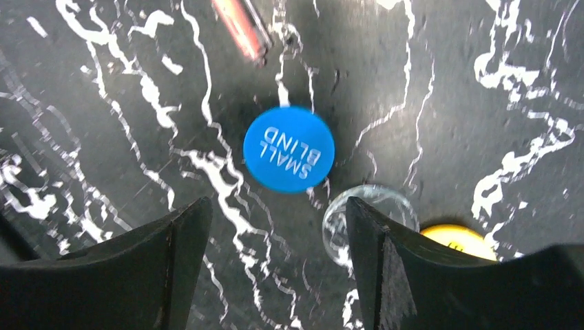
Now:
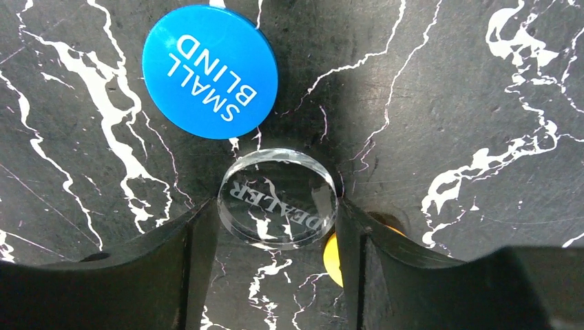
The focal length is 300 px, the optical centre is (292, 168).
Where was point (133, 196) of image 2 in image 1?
[243, 248]
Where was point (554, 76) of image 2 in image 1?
[544, 88]
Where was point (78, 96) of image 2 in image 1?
[202, 183]
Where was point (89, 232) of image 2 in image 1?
[212, 283]
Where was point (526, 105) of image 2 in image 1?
[531, 112]
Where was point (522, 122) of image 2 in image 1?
[533, 126]
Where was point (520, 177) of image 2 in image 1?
[553, 170]
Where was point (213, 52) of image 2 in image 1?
[288, 133]
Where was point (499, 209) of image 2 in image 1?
[547, 201]
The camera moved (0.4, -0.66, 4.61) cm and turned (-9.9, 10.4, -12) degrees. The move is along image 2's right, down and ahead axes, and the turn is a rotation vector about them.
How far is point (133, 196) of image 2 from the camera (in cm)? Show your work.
In image 1: (243, 248)
Lens distortion: small
With the camera's turn undone = (243, 248) rotated by (9.9, -10.4, 12) degrees = (176, 179)
Shift in x = 176 − 133 = 43 px
Pixels from centre = 176 − 292 = -116 px
Depth = (focal length × move right − pixels from centre × move ahead) / shift = (300 × 0.4 − (-116) × 4.61) / 43 = (120 − (-534.76)) / 43 = 654.76 / 43 = 15.2 cm
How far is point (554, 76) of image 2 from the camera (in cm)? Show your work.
In image 1: (544, 88)
Lens distortion: small
With the camera's turn undone = (544, 88) rotated by (9.9, -10.4, 12) degrees = (486, 90)
Shift in x = 486 − 554 = -68 px
Pixels from centre = 486 − 292 = 194 px
Depth = (focal length × move right − pixels from centre × move ahead) / shift = (300 × 0.4 − 194 × 4.61) / (-68) = (120 − 894.34) / (-68) = -774.34 / (-68) = 11.4 cm
